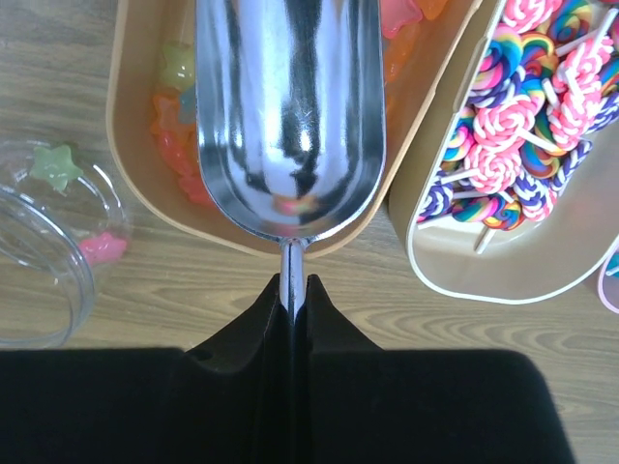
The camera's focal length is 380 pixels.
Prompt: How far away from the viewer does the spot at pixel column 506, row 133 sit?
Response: about 16.2 cm

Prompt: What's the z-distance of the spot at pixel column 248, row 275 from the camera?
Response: about 22.2 cm

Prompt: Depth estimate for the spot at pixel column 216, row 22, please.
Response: about 9.3 cm

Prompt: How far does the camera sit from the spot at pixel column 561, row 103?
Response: about 15.7 cm

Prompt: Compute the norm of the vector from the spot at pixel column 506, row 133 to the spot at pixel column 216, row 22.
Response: about 12.8 cm

